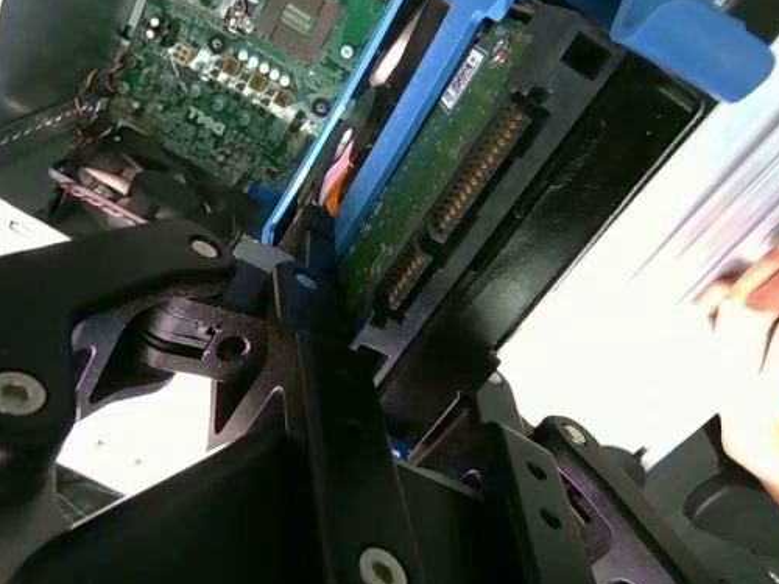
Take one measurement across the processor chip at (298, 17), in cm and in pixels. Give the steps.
Real size ≈ 4.1 cm
Edge pixels: (267, 0), (328, 33)
Size in the image = √((328 - 267)² + (33 - 0)²) = 69 px
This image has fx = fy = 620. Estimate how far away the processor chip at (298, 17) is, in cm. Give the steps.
Distance = focal length × real size / size in the image = 620 × 4.1 / 69 = 36.8 cm
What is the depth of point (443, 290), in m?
0.11
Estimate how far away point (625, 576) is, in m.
0.10
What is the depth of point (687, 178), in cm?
40.2
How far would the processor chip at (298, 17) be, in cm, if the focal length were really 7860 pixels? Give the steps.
Distance = focal length × real size / size in the image = 7860 × 4.1 / 69 = 467.0 cm
